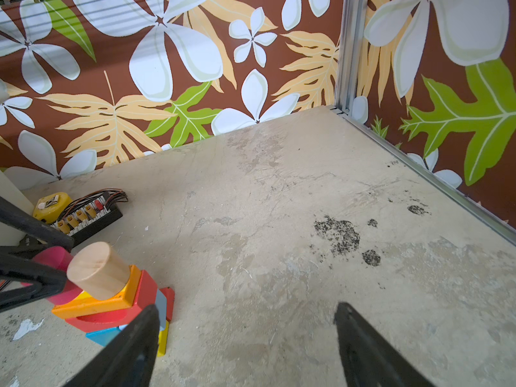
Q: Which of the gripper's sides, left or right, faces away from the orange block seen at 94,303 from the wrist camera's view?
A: right
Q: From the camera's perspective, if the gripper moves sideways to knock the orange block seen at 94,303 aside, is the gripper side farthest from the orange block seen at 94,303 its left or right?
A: right
